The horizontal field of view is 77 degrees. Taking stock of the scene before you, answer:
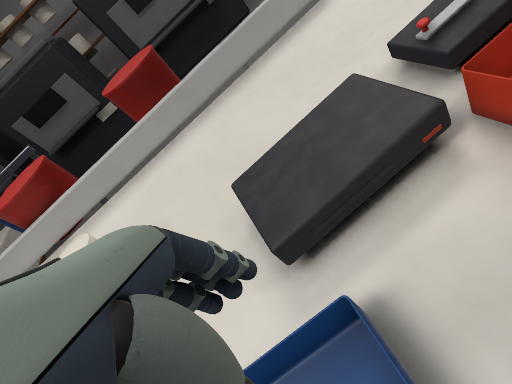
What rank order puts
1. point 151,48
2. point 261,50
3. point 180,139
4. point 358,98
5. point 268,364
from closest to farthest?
1. point 268,364
2. point 358,98
3. point 180,139
4. point 151,48
5. point 261,50

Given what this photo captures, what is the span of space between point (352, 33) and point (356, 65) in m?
0.152

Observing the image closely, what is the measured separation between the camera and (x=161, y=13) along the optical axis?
13.421ft

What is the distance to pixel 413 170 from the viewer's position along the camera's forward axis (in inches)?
18.07

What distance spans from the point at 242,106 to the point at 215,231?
43.4 cm

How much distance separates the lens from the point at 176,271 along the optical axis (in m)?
0.152

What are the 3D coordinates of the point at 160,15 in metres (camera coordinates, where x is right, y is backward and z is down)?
(-1.225, -4.097, -2.264)

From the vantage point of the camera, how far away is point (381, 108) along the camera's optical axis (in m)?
0.462

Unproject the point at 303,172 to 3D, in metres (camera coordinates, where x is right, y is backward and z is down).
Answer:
(0.072, -0.481, -0.029)

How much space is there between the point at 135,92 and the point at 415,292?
1089 millimetres

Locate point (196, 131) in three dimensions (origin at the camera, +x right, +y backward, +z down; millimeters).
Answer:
(-191, -1028, -195)

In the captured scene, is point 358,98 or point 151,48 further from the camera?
point 151,48

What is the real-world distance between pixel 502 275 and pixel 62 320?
39.4 cm

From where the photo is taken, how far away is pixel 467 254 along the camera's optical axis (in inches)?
13.94

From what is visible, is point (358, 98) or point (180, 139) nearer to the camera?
point (358, 98)

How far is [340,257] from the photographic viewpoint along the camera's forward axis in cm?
44.6

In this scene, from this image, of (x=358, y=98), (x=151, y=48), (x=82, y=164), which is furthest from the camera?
(x=82, y=164)

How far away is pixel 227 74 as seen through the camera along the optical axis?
105.8 cm

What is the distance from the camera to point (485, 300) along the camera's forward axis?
32.0 centimetres

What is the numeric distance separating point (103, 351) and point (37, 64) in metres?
4.489

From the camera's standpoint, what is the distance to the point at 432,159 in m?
0.451

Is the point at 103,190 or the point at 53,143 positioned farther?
the point at 53,143

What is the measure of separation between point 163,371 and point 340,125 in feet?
1.553
